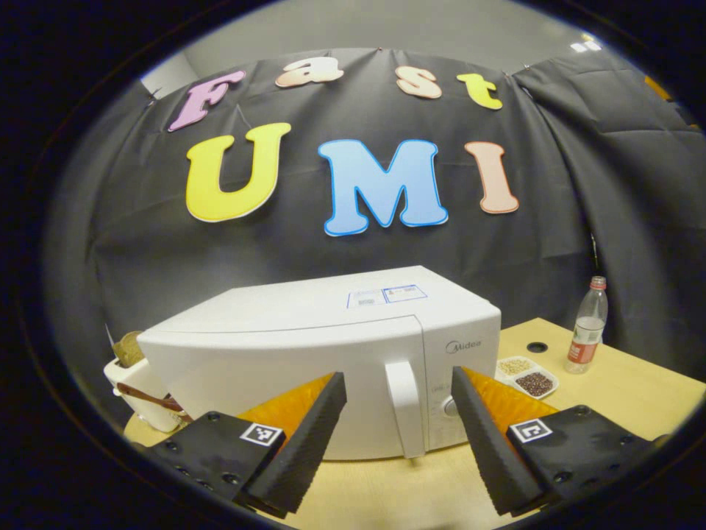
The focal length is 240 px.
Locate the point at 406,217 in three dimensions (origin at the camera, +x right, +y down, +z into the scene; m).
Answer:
(0.144, -0.150, 0.623)

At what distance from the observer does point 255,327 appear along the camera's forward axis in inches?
8.70

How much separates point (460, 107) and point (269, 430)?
1.023 meters

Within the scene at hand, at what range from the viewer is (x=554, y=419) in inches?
1.77

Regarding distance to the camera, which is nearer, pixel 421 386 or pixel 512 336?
pixel 421 386

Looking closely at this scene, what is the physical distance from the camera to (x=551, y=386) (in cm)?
26.1

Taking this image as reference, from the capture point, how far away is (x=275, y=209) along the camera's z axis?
0.593 m

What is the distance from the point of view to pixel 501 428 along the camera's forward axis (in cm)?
5.8

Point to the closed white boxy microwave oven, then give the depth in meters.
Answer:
[323, 353], 0.181 meters

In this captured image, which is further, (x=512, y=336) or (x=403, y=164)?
(x=403, y=164)

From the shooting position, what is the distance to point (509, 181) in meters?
0.646

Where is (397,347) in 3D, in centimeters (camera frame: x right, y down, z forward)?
(3.4, 7.6, 17.9)

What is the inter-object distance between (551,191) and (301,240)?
89.9cm

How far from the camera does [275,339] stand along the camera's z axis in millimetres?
187

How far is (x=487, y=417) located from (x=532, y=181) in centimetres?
93.1

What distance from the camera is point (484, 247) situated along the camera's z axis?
0.654 m

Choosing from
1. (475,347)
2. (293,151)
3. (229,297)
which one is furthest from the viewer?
(293,151)

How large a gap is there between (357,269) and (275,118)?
599 millimetres

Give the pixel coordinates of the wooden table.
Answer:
(616, 391)
